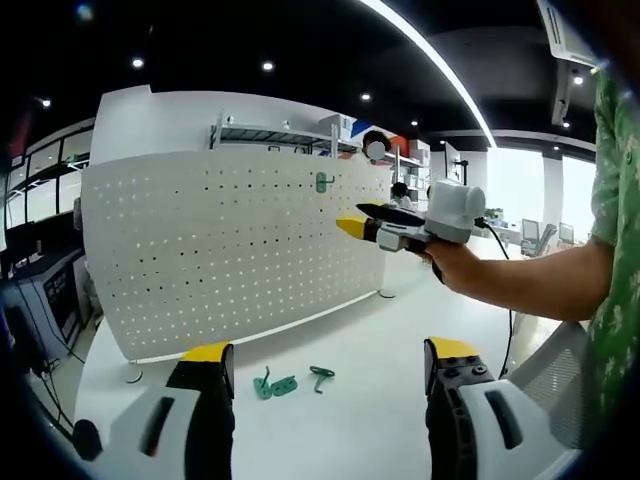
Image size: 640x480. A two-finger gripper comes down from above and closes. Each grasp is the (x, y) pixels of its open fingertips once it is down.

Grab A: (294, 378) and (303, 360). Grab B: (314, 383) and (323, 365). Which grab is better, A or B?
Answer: B

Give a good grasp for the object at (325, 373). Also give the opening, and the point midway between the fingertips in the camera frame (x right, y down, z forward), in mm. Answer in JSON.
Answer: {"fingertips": [[302, 370], [342, 377]], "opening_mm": 69, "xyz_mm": [-6, 218, 310]}

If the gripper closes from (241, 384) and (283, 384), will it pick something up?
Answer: Yes

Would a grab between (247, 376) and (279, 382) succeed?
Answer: Yes

